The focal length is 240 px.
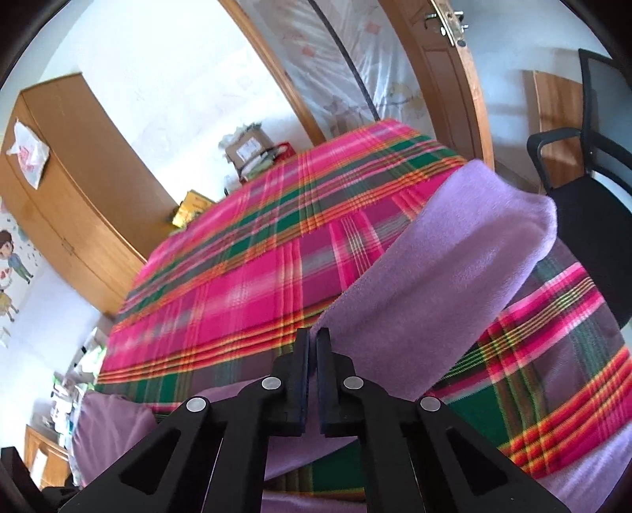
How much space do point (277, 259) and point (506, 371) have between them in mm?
243

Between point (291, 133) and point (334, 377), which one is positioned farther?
point (291, 133)

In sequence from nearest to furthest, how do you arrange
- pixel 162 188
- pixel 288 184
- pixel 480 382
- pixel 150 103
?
pixel 480 382, pixel 288 184, pixel 150 103, pixel 162 188

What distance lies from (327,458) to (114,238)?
1291mm

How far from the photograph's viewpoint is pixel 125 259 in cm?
98.2

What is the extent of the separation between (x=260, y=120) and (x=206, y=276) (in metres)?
1.15

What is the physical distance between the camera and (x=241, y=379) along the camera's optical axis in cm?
18.7

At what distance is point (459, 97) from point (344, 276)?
92.6 centimetres

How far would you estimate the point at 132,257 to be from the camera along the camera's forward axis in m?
0.99

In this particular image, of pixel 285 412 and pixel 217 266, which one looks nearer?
pixel 285 412

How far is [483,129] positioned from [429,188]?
638 mm

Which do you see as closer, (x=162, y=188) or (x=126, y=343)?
(x=126, y=343)

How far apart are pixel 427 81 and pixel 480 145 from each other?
0.83m

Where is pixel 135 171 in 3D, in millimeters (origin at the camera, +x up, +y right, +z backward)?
(601, -1082, -1086)

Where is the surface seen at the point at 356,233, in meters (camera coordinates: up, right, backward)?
(0.037, 0.040, -0.237)

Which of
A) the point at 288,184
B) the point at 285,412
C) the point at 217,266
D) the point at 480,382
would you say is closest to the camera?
the point at 285,412

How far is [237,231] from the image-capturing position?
385 mm

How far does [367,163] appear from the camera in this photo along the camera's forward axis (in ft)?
1.09

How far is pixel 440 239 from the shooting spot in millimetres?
153

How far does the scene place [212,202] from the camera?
4.630 feet

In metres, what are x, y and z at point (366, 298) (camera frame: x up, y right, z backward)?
(-0.016, 0.031, -0.143)

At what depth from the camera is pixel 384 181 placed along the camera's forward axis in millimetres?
277

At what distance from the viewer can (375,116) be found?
53.82 inches
